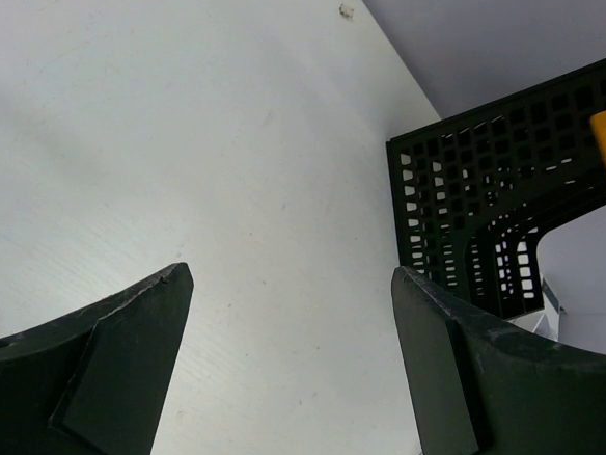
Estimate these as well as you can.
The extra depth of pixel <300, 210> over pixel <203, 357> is 97 mm.
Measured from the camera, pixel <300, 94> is 458 mm away.
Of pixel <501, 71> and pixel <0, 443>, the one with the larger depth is pixel <501, 71>.
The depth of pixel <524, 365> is 60 mm.
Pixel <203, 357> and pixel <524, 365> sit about 309 mm from each other.
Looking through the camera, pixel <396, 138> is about 540 mm away.
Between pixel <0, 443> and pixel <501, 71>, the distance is 686 mm.
